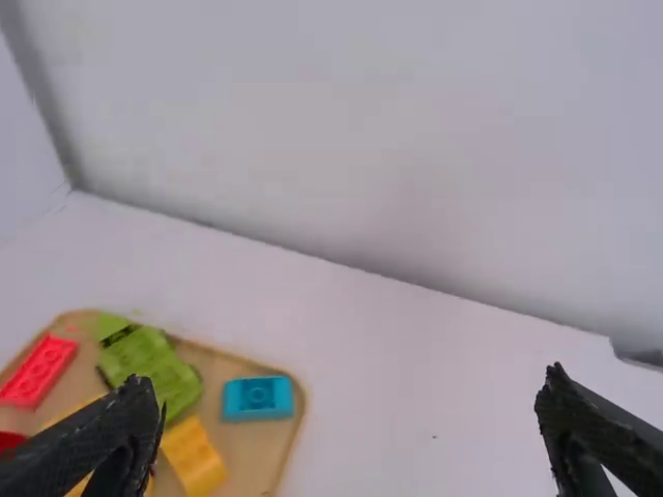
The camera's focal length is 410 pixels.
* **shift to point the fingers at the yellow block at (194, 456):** left: 0.115 m / down: 0.208 m
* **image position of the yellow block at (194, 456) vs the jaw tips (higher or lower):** lower
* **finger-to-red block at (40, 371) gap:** 0.386 m
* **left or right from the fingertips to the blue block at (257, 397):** left
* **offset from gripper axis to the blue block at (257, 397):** left: 0.074 m / down: 0.198 m
